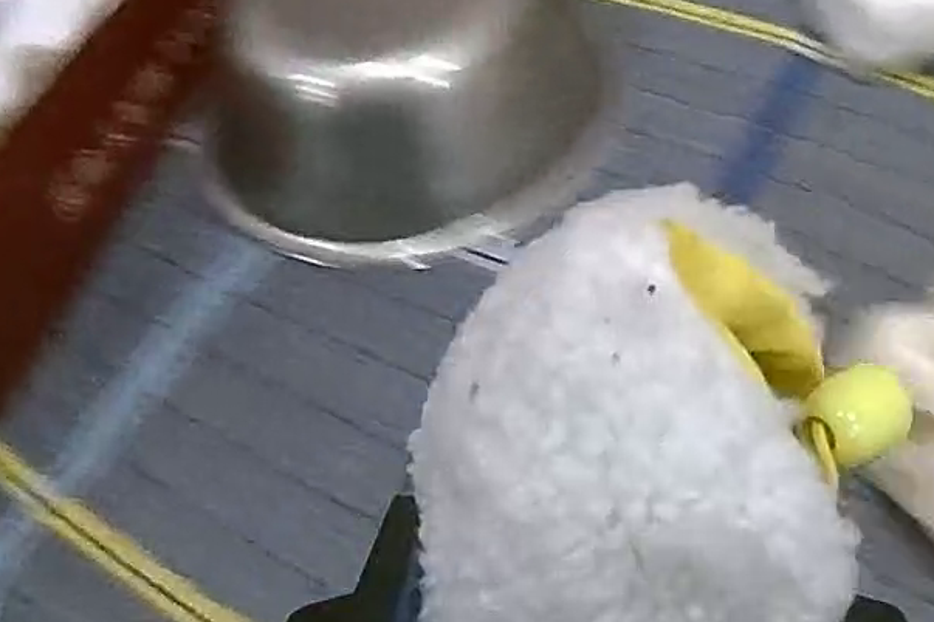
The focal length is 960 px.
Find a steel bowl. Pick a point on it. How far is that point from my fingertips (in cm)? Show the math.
Where the fingertips would meet: at (602, 537), depth: about 12.9 cm
Steel bowl: at (408, 75), depth: about 22.3 cm
Forward = object depth - fingertip depth = 22.3 - 12.9 = 9.4 cm
Right of the fingertips: about -4.6 cm
Down from the fingertips: about -8.4 cm
Straight-line distance = sqrt(forward^2 + right^2 + down^2) = sqrt(9.4^2 + (-4.6)^2 + (-8.4)^2) = 13.4 cm
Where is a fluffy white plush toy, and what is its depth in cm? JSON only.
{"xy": [631, 522], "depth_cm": 8.3}
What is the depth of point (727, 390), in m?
0.084
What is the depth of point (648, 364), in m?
0.085
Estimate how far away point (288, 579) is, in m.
0.183
